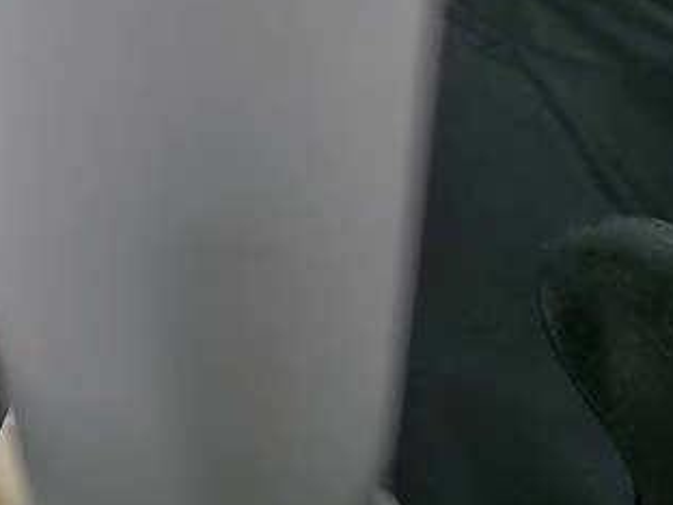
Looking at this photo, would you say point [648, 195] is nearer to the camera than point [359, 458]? No.
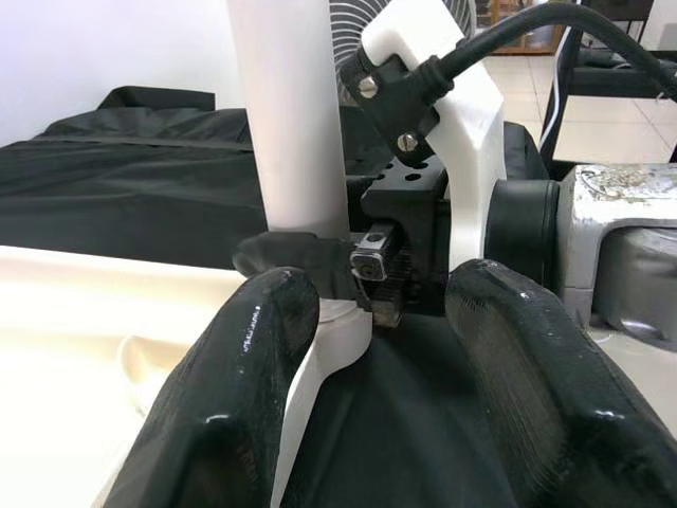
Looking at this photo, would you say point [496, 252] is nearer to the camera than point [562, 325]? No.
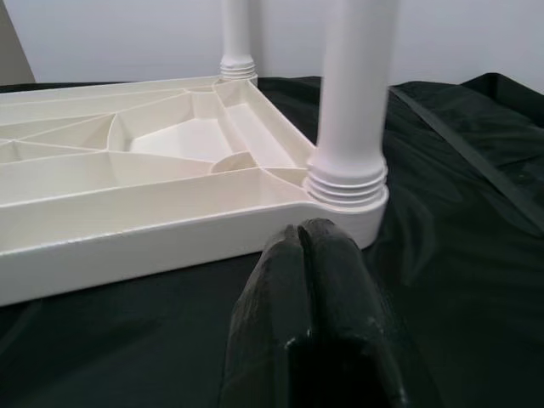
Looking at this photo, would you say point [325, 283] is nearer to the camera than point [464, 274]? Yes.
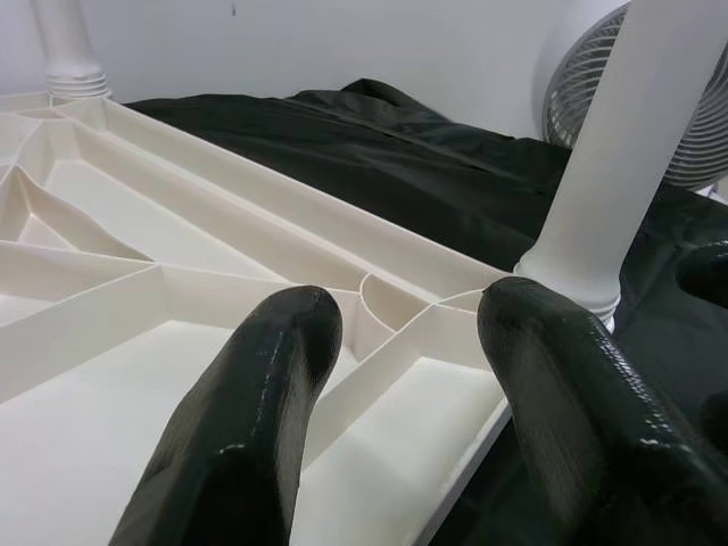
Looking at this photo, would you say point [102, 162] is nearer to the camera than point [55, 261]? No.
